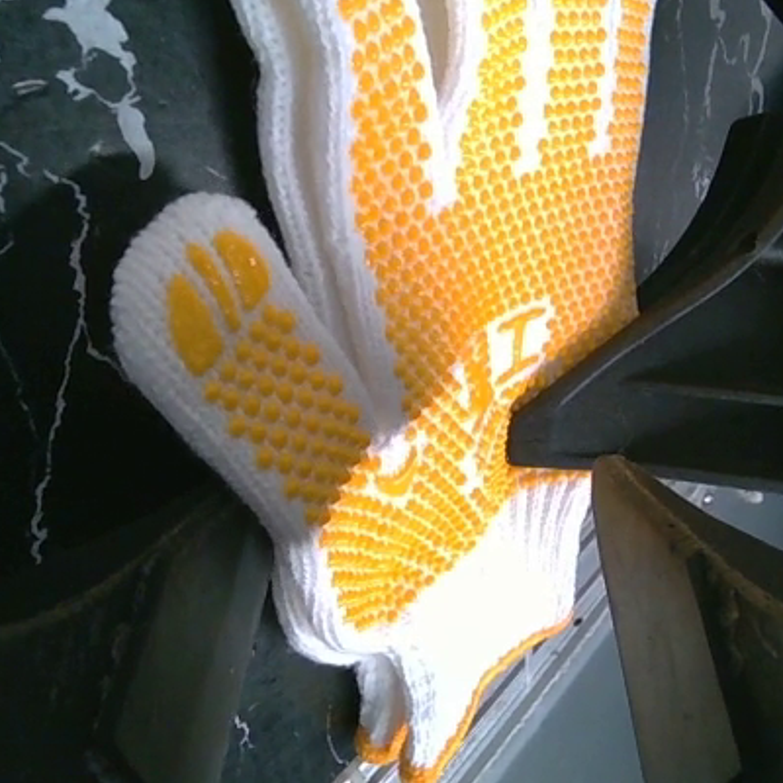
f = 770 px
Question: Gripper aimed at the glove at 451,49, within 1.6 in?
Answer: No

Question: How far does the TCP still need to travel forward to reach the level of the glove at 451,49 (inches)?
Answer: 1.8 in

